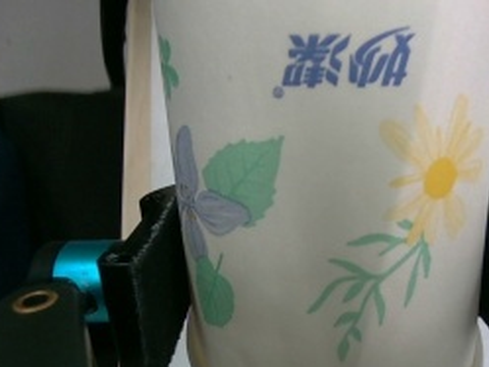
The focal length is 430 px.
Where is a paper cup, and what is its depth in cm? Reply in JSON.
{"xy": [328, 197], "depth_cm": 7.0}
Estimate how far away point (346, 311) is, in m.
0.076
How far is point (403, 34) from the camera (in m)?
0.063
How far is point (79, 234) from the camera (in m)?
0.295
